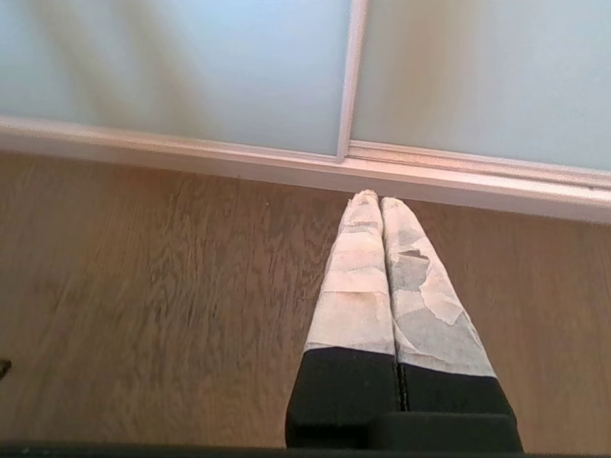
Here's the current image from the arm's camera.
Between point 445,160 and point 480,61, which is further from where the shot was taken?
point 445,160
